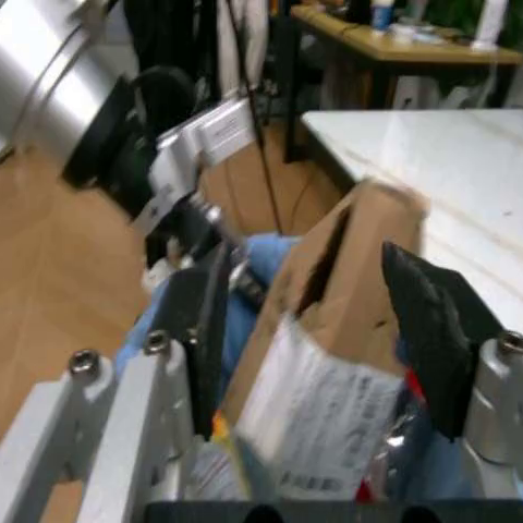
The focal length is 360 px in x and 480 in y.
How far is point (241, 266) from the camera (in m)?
0.308
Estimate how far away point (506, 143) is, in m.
0.714
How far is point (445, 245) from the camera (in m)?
0.437
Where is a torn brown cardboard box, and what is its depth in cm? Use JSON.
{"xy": [318, 365], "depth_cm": 20.2}
